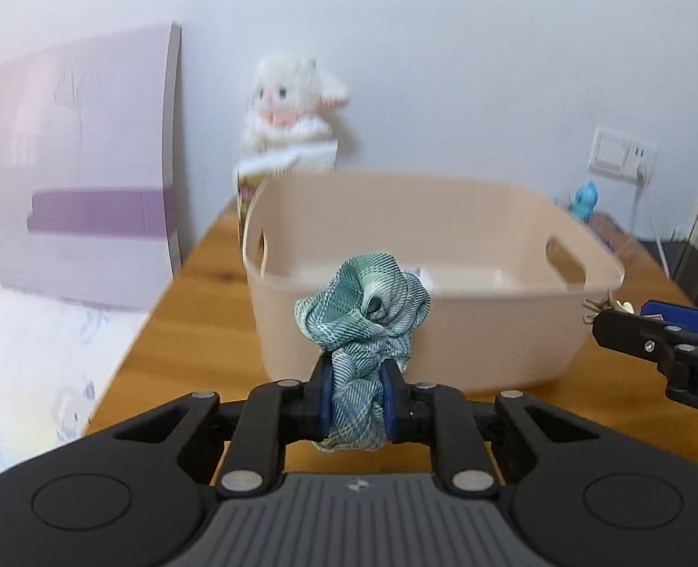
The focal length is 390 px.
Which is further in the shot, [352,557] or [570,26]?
[570,26]

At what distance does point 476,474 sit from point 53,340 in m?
0.874

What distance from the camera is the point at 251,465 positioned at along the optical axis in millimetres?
66

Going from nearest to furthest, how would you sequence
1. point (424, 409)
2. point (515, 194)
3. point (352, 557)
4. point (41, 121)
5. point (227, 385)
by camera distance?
point (352, 557) → point (424, 409) → point (227, 385) → point (515, 194) → point (41, 121)

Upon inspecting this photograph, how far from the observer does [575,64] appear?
555 mm

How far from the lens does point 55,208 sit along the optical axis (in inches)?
24.93

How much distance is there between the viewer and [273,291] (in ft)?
0.755

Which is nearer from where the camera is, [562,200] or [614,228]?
[614,228]

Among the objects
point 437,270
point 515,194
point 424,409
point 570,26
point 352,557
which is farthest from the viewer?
point 570,26

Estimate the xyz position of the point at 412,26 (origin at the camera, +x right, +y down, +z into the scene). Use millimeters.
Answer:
(104, -428, 549)

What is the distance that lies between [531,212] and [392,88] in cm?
35.6

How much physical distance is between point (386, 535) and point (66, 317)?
89.6 cm

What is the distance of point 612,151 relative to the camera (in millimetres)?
638

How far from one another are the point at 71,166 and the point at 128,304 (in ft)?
1.011

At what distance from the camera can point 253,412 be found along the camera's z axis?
0.288ft

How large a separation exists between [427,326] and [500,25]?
591 mm

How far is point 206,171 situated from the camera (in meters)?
0.703

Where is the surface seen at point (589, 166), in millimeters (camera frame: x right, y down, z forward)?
(487, -234, 666)

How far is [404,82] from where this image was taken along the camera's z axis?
608mm

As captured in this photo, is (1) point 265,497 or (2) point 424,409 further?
(2) point 424,409

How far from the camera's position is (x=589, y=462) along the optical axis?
58 mm

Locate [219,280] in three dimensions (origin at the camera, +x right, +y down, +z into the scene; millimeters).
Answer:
(-147, -3, 430)

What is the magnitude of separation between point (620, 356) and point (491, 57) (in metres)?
0.522
